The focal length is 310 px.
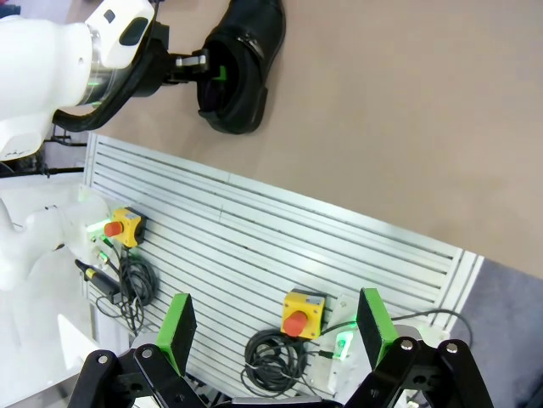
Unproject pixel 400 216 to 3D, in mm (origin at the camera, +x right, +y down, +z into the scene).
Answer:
(174, 9, 395)

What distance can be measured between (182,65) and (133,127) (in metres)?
0.281

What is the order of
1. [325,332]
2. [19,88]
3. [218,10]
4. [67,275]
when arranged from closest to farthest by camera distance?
[19,88], [218,10], [325,332], [67,275]

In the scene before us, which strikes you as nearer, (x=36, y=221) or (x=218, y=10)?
(x=218, y=10)

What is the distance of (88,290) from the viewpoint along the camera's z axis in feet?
2.980

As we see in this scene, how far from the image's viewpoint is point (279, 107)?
0.437 metres

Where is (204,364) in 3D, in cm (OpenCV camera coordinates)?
(-18.7, 41.9, 75.6)

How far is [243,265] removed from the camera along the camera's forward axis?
660 mm

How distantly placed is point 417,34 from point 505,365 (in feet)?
5.290

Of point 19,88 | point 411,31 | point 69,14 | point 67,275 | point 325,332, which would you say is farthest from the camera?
point 67,275

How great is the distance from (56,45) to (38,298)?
206.8 centimetres

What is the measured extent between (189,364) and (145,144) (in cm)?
60.7

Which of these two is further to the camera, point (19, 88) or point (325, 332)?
point (325, 332)

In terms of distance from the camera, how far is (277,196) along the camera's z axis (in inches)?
23.90

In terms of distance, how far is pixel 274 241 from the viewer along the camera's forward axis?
0.623m

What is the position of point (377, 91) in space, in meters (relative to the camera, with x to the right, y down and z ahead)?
(0.141, -0.160, 0.382)

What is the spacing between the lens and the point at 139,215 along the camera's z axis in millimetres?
759

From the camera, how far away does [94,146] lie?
2.672 feet

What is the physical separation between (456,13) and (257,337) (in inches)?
27.90

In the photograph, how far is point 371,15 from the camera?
1.190 feet

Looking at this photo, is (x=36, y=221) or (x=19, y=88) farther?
(x=36, y=221)

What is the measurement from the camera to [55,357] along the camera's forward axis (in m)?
1.764

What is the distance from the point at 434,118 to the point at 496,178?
0.385ft
